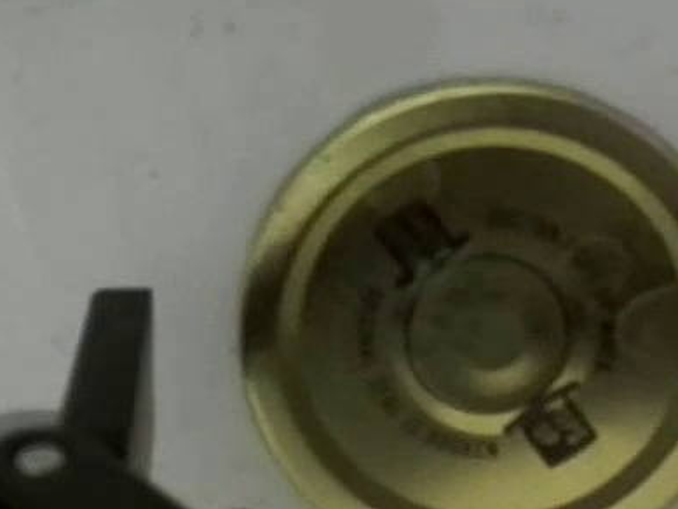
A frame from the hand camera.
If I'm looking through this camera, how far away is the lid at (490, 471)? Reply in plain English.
Roughly 0.174m.
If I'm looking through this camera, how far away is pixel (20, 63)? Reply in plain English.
Roughly 0.168m.
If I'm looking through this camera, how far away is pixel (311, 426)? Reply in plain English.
Roughly 0.173m.
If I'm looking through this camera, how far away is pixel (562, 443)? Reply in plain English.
Roughly 0.174m.
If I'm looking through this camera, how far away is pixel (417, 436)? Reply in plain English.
Roughly 0.174m.
